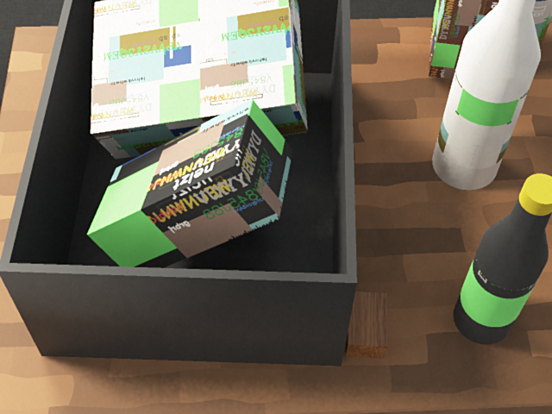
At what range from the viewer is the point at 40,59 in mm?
1076

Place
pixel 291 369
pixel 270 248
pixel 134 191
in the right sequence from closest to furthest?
1. pixel 134 191
2. pixel 291 369
3. pixel 270 248

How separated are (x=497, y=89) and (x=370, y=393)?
0.32 m

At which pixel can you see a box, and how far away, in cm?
[191,67], 82.8 cm

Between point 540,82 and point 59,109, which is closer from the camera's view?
point 59,109

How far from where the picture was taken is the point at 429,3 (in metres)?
2.14

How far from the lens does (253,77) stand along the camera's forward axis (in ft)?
2.66

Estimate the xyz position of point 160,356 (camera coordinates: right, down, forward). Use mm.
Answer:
(-114, 148, 841)

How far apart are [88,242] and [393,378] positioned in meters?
0.35

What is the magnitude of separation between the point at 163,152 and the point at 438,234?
12.72 inches

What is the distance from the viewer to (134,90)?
83.3 cm

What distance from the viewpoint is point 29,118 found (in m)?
1.02

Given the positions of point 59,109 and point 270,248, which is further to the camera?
point 270,248

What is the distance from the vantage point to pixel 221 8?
845mm

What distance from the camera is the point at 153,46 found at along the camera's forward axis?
84.6 cm

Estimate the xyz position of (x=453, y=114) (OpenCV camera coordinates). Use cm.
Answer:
(18.7, -9.8, 89.5)

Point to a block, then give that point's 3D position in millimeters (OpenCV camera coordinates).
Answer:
[367, 326], at (91, 118, 841)

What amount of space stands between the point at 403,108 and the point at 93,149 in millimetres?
375

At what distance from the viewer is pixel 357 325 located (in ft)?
2.76
